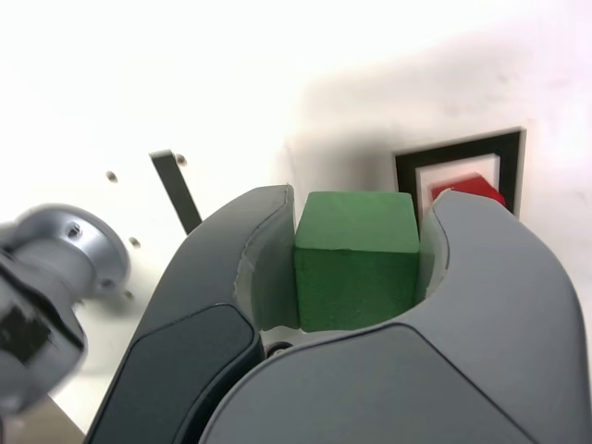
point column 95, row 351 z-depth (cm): 42
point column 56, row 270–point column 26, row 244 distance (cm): 4
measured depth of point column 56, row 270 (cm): 29
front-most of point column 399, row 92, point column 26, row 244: point column 399, row 92
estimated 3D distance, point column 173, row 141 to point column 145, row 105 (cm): 3
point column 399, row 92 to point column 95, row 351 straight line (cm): 43
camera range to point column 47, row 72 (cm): 26
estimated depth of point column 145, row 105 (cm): 27
